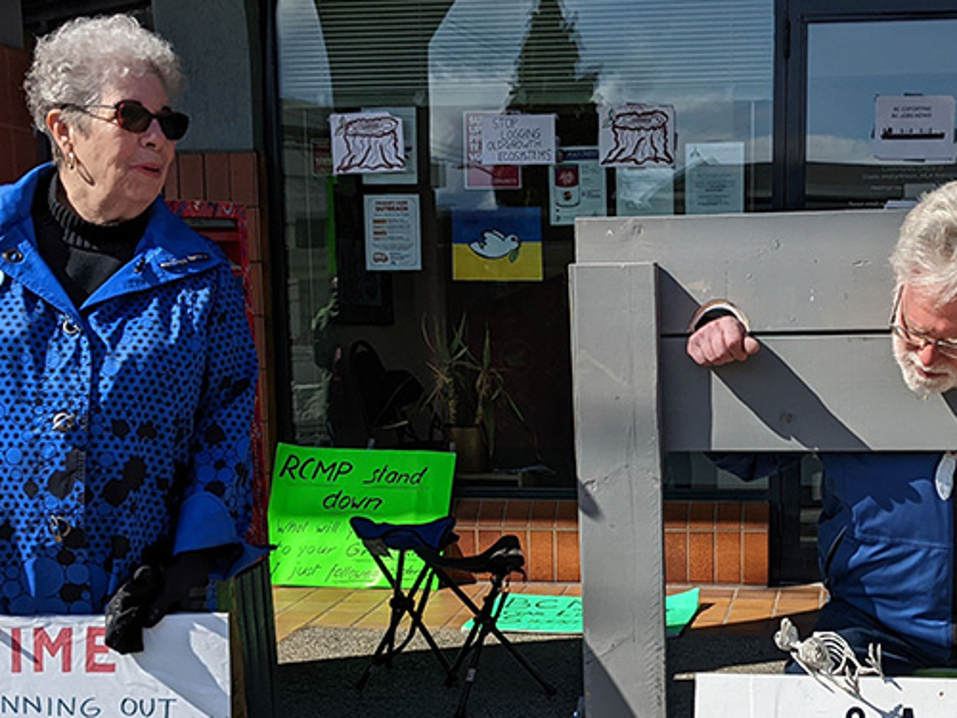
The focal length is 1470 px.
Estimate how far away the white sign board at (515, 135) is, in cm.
679.7
